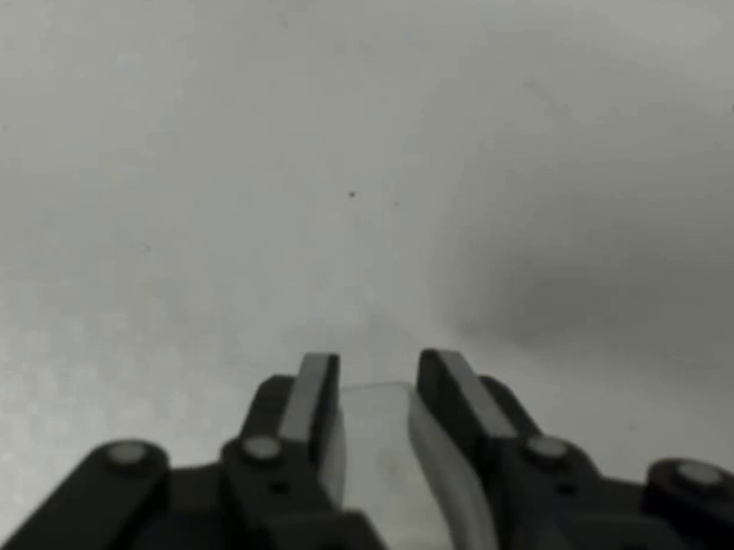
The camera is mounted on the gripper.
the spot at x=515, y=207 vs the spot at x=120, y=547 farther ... The spot at x=515, y=207.
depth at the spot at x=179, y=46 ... 21.1 centimetres.
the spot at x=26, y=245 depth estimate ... 21.8 centimetres.
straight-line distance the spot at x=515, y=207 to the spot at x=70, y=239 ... 11.0 centimetres.
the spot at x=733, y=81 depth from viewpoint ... 19.6 centimetres.
